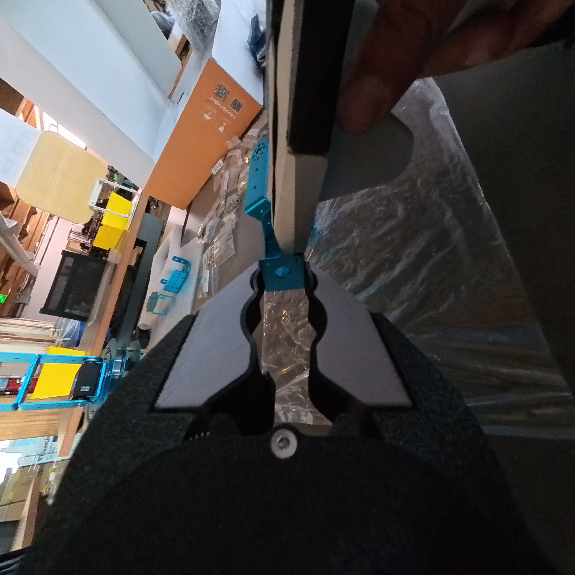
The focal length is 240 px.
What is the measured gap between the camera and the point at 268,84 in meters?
0.120

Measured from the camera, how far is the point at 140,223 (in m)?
1.133

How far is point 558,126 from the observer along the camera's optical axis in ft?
0.357

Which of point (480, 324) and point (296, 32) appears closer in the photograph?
point (296, 32)

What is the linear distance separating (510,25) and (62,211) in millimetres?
1388

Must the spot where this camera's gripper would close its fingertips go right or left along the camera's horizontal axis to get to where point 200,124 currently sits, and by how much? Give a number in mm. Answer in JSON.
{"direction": "left", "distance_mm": 134}

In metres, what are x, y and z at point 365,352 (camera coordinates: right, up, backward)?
(0.025, -0.021, -0.078)

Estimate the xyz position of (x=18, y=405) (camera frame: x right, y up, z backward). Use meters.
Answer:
(-0.286, -0.125, -0.256)

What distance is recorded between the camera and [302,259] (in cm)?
12.8

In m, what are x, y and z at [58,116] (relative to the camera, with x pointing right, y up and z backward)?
(-0.340, 0.254, -0.358)

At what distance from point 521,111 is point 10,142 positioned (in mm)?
1447

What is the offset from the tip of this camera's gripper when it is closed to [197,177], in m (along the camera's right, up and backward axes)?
(-0.173, 0.196, -0.311)

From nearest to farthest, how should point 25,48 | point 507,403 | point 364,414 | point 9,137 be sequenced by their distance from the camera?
point 364,414 → point 507,403 → point 25,48 → point 9,137

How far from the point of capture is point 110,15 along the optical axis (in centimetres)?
48.2

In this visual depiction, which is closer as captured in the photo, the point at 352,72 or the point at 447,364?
the point at 352,72

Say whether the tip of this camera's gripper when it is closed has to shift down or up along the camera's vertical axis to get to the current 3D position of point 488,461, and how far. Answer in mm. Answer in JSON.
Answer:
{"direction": "down", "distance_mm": 52}

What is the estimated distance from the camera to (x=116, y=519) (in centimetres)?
4.1

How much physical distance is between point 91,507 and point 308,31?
11.5cm

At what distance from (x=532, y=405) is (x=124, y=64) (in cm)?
78.6

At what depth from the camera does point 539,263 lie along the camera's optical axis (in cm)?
10.1

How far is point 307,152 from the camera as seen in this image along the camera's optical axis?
0.084 m

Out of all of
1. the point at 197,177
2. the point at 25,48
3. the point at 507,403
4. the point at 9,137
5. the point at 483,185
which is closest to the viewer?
the point at 507,403

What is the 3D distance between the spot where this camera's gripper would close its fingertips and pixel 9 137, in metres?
1.373

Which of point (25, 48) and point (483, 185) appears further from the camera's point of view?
point (25, 48)

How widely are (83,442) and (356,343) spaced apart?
0.076m

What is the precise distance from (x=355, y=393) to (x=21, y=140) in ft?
4.790

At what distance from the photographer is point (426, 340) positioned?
12.4 cm
